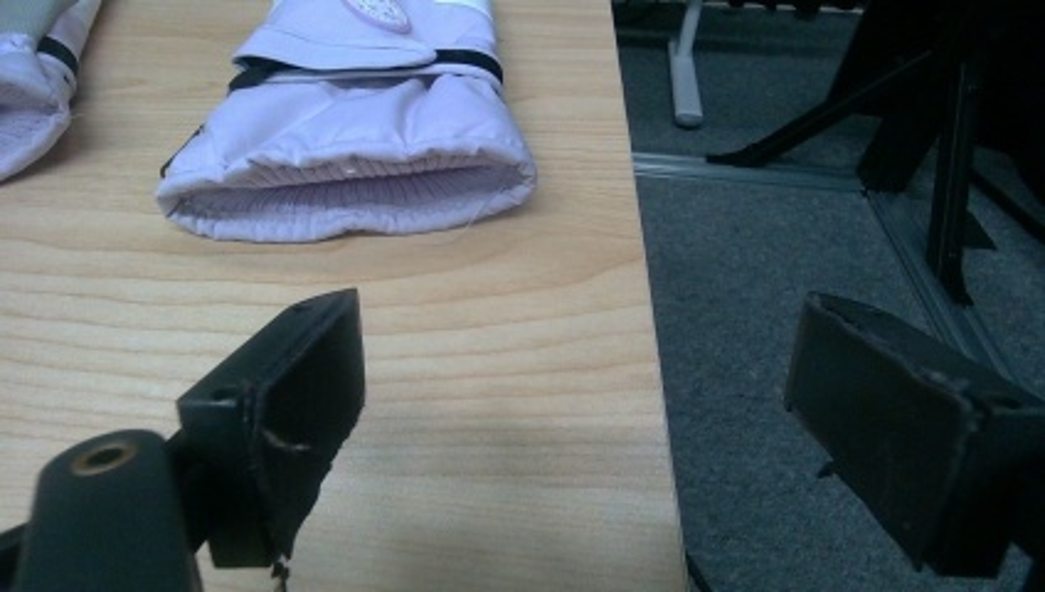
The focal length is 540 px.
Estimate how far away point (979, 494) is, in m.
0.061
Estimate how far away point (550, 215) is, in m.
0.186
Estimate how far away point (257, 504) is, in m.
0.065
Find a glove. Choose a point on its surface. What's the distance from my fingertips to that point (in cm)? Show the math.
Where the fingertips would meet: pixel (564, 326), depth ≈ 11.2 cm
Glove: pixel (358, 139), depth ≈ 16.1 cm
Forward = object depth - fingertip depth = 16.1 - 11.2 = 4.9 cm
Right of the fingertips ≈ -5.8 cm
Down from the fingertips ≈ -5.4 cm
Straight-line distance = √(forward² + right² + down²) = √(4.9² + (-5.8)² + (-5.4)²) = 9.3 cm
